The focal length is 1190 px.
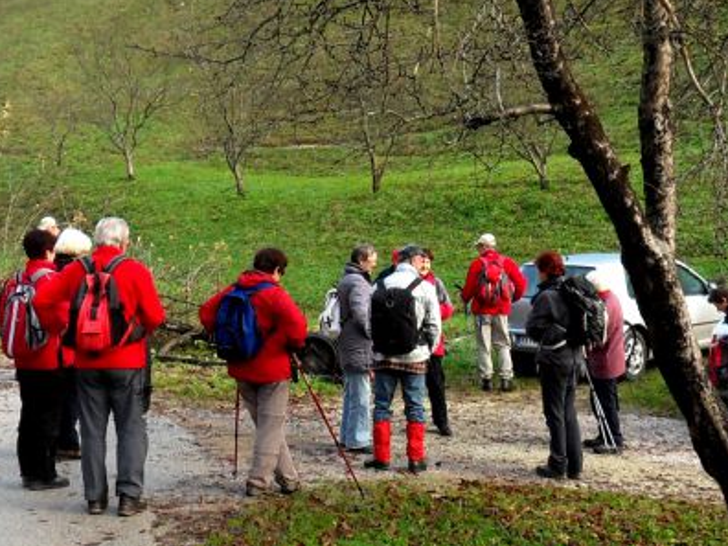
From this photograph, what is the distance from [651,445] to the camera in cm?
1162

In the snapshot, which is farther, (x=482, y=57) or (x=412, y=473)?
(x=412, y=473)

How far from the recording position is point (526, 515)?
27.0 ft

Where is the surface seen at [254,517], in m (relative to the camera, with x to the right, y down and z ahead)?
(-0.71, 1.60, 7.91)

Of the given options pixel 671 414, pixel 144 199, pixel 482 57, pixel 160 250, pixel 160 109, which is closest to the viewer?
pixel 482 57

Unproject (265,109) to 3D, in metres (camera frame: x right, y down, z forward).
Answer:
(-0.69, -1.15, 8.36)

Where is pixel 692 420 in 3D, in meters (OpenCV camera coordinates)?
(1.87, 0.84, 6.76)

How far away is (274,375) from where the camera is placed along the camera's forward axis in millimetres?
8224

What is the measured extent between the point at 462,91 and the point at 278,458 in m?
2.96

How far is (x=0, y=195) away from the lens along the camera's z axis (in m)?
42.4

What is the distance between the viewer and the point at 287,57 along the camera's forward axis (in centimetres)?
767

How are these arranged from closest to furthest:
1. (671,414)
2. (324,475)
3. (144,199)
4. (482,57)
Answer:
(482,57)
(324,475)
(671,414)
(144,199)

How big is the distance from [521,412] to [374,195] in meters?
22.2

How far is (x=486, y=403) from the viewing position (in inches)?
552

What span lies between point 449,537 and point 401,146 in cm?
262

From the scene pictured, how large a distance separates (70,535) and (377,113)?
3.28 metres

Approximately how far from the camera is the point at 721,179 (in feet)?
23.3

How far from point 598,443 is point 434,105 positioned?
5173 mm

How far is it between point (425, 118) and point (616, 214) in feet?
4.44

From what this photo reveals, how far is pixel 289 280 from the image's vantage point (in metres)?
26.3

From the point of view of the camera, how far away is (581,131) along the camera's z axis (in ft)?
22.0

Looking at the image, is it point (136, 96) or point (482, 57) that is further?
point (136, 96)

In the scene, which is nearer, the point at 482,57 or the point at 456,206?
the point at 482,57
